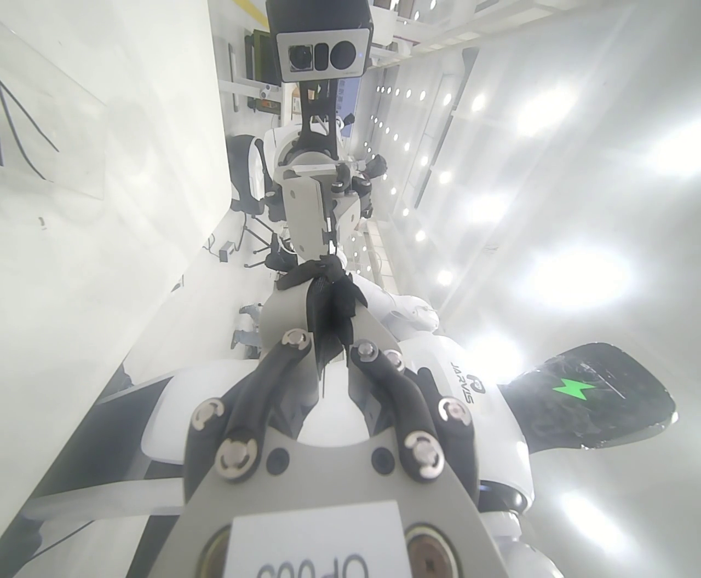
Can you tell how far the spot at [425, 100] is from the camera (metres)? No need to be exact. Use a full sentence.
By my estimate, the spot at [425, 100] is 5.8 meters from the camera.
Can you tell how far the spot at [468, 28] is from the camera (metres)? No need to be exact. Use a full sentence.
By my estimate, the spot at [468, 28] is 4.7 meters from the camera.
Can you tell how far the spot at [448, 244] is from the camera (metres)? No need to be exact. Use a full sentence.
By my estimate, the spot at [448, 244] is 5.5 meters from the camera.
